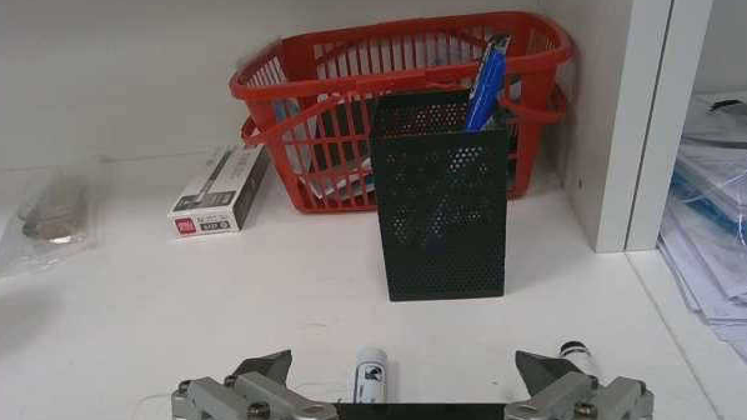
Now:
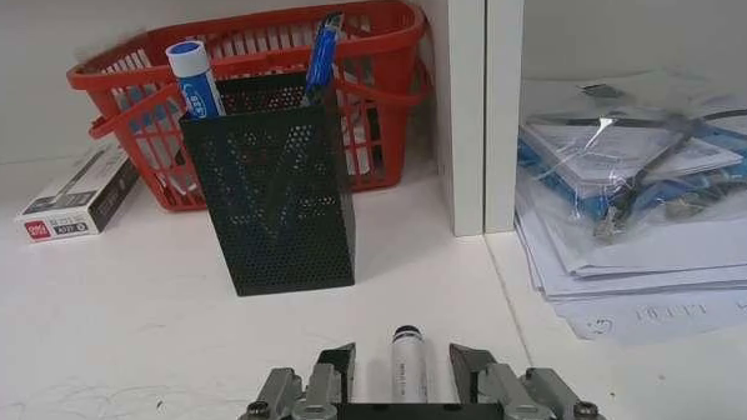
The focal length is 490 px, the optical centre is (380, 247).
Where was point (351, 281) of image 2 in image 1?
[501, 292]
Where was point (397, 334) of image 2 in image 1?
[566, 349]
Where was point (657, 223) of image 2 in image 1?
out of view
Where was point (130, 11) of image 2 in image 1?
[263, 20]
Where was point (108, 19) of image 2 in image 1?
[241, 27]
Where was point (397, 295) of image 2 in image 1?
[549, 309]
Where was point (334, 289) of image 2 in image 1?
[483, 299]
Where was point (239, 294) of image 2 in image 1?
[391, 299]
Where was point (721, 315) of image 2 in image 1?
out of view
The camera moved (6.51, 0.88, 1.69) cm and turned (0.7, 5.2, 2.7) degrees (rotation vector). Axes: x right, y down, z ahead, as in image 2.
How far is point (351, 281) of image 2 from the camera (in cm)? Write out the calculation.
In image 1: (501, 292)
Lens distortion: small
Corrected for the turn = (501, 292) rotated by (-0.7, -5.2, -2.7) degrees = (457, 293)
Shift in x = 457 - 351 = 106 px
Pixels from centre = 457 - 380 = 77 px
Depth = (focal length * move right - pixels from centre * move ahead) / shift = (490 * 6.51 - 77 * 1.69) / 106 = (3189.9 - 130.13) / 106 = 3059.77 / 106 = 28.9 cm
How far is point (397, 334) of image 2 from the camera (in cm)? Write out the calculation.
In image 1: (566, 349)
Lens distortion: small
Corrected for the turn = (566, 349) rotated by (-0.7, -5.2, -2.7) degrees = (522, 345)
Shift in x = 522 - 397 = 125 px
Pixels from centre = 522 - 380 = 142 px
Depth = (focal length * move right - pixels from centre * move ahead) / shift = (490 * 6.51 - 142 * 1.69) / 125 = (3189.9 - 239.98) / 125 = 2949.92 / 125 = 23.6 cm
